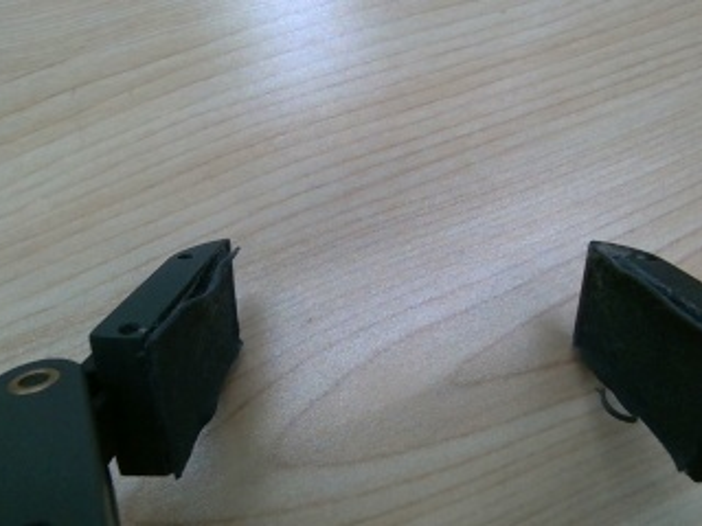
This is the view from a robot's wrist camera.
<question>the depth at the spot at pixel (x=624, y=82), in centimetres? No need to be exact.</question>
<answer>Somewhere near 14 centimetres.</answer>
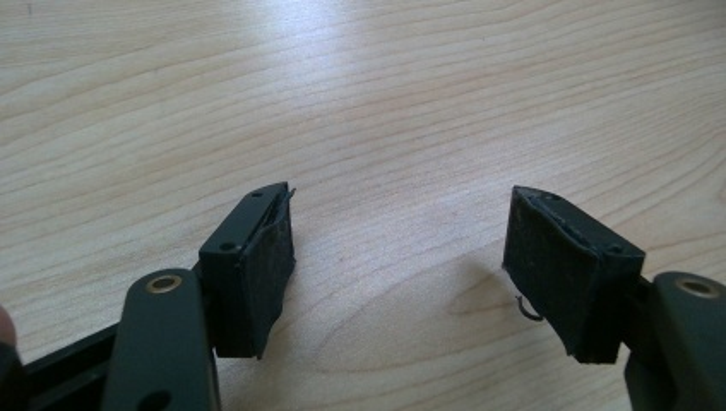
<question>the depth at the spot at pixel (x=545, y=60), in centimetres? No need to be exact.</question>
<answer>Somewhere near 16 centimetres.</answer>
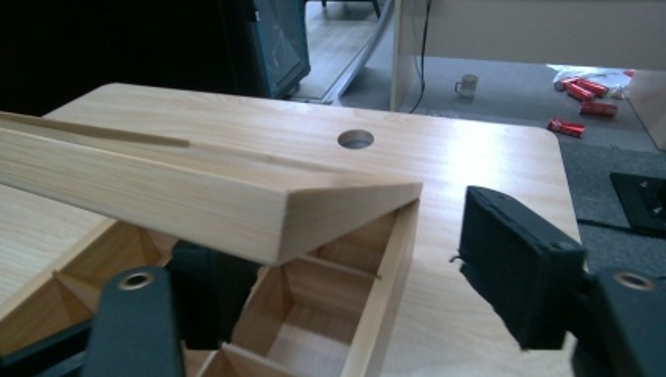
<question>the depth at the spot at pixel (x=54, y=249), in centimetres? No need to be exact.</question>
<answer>Somewhere near 35 centimetres.</answer>
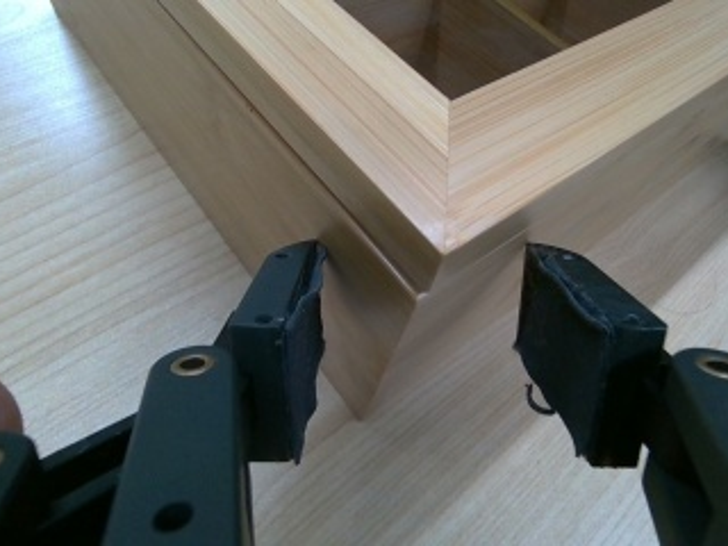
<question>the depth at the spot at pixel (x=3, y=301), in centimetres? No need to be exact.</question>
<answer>Somewhere near 15 centimetres.</answer>
